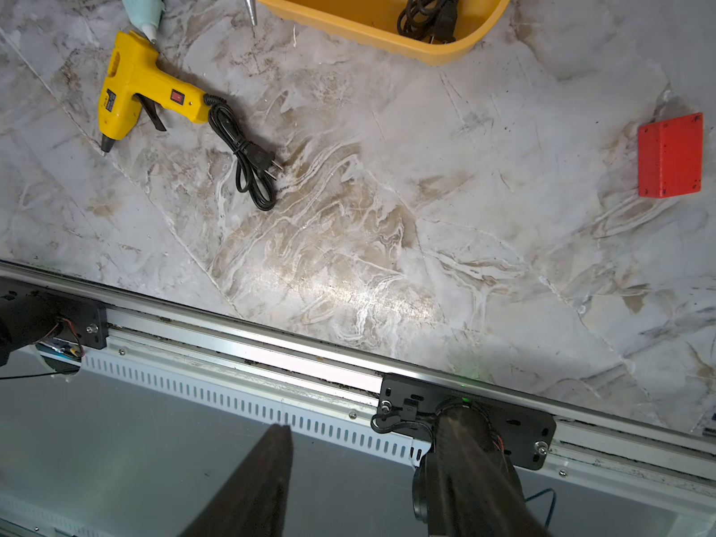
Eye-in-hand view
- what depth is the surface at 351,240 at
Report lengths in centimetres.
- Looks like 34.4cm.
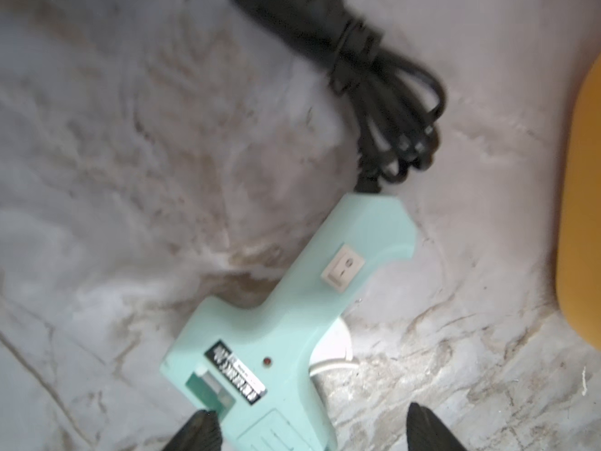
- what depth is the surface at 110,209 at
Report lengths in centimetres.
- Looks like 12.7cm.
